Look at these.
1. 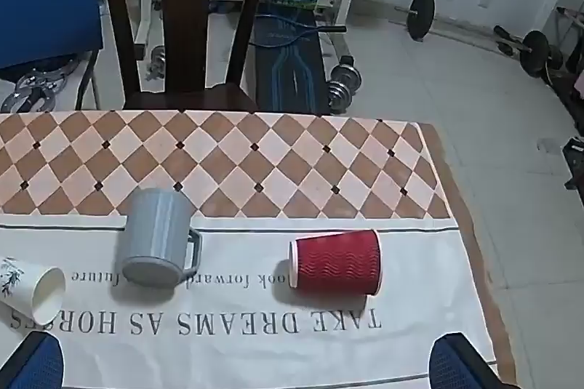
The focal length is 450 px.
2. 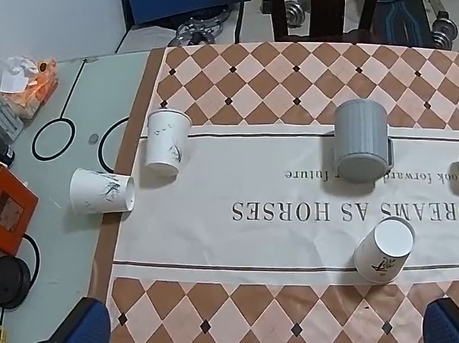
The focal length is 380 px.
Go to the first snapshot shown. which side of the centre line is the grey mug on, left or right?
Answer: left
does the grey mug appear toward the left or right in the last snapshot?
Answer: right
